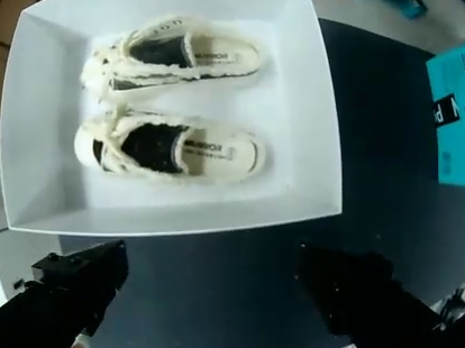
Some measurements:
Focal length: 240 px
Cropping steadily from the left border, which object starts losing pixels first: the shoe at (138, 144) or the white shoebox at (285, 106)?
The shoe
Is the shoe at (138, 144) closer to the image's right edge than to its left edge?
No
